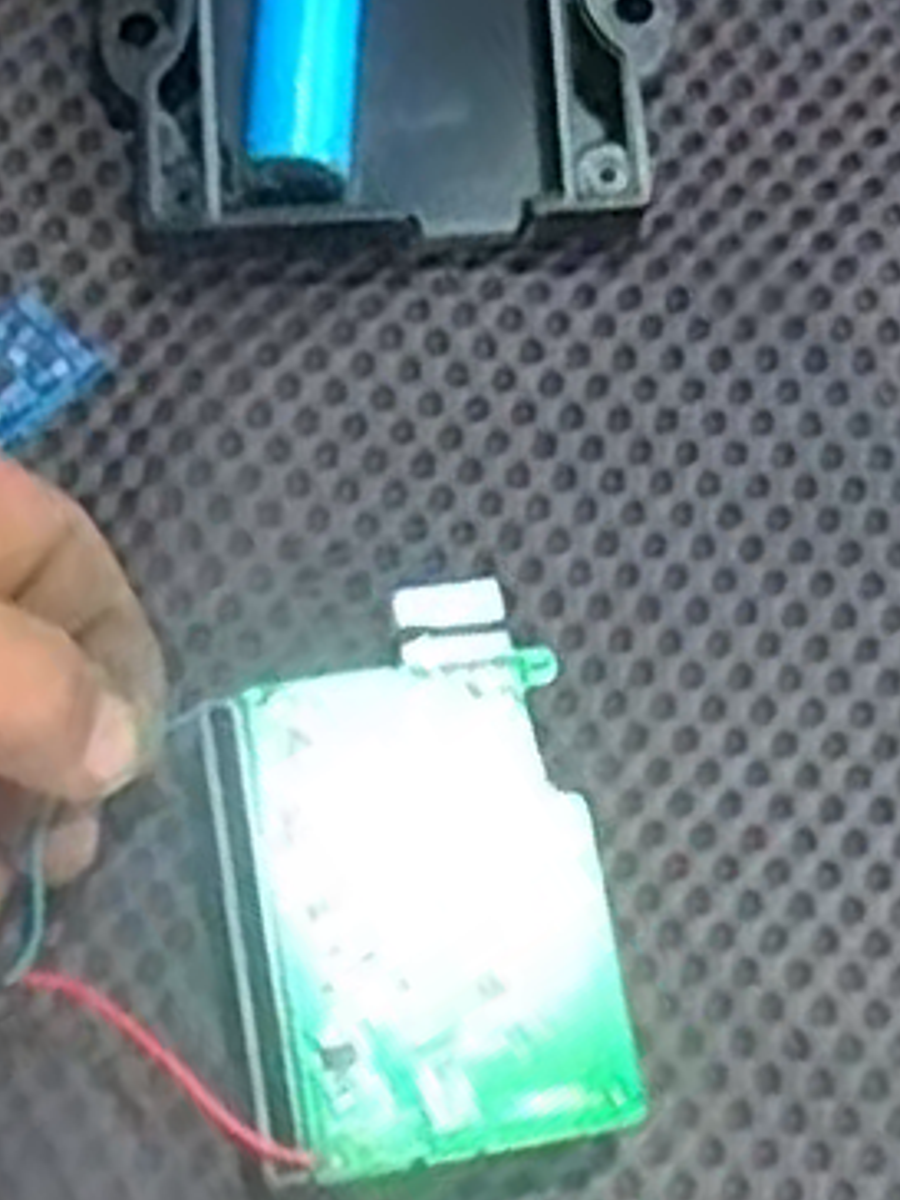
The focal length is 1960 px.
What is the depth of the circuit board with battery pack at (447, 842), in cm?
31.7
